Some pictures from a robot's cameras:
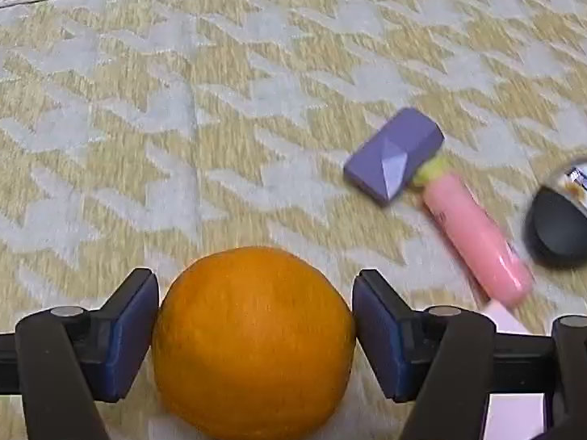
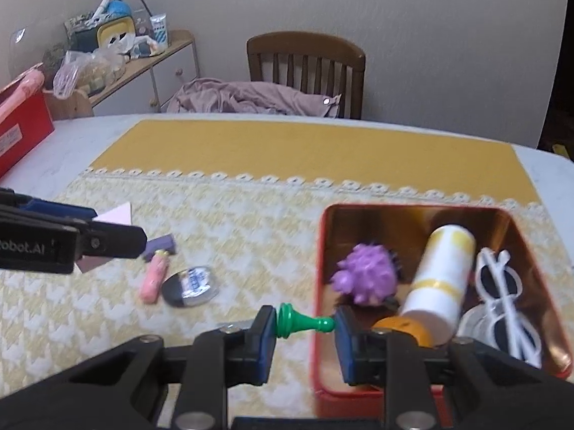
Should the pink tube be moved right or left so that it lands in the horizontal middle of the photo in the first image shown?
left
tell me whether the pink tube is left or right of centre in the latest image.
left
